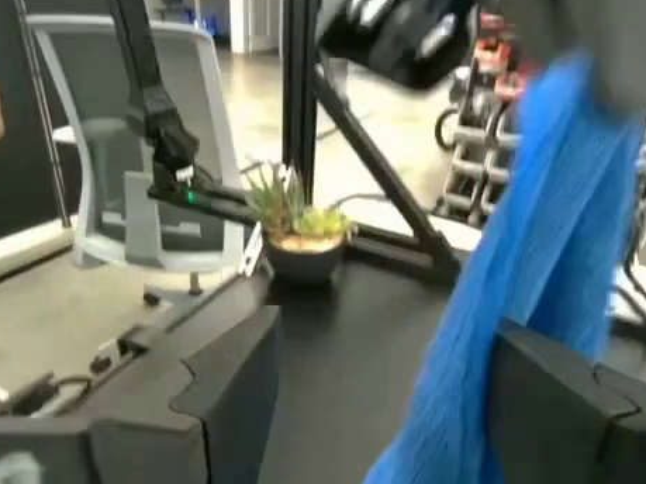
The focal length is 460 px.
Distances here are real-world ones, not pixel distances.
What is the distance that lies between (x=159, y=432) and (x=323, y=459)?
323 millimetres

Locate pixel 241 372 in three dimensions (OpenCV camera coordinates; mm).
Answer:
(-13, 21, 73)

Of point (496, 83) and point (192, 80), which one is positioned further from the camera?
point (496, 83)

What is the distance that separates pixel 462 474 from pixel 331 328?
381 millimetres

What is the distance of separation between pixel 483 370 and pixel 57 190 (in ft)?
8.915

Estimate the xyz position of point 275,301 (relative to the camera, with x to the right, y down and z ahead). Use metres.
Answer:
(-0.053, 0.066, 0.508)

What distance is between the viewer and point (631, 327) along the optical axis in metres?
0.481

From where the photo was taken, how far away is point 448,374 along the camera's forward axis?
93mm

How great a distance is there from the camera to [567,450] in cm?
6.6

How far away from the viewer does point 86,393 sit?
1.268 ft

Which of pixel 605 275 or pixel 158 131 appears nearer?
pixel 605 275

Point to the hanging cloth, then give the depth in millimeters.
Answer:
(514, 272), 94 millimeters

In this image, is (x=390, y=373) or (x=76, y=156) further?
(x=76, y=156)

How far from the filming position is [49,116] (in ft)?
7.430

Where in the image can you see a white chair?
(141, 145)

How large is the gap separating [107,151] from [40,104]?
1272 mm

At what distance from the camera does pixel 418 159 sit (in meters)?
3.121

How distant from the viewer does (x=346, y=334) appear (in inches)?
18.32

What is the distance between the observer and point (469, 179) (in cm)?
208.4
